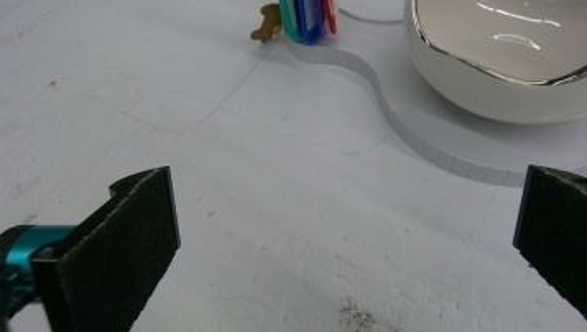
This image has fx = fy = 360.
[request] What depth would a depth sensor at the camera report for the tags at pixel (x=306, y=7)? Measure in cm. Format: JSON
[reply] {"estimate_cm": 25.6}
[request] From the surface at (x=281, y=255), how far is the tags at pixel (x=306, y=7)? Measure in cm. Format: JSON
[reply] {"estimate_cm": 17.4}
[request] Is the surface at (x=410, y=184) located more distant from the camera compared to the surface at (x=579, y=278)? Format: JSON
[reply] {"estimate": true}
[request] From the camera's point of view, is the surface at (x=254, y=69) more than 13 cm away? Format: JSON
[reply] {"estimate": true}
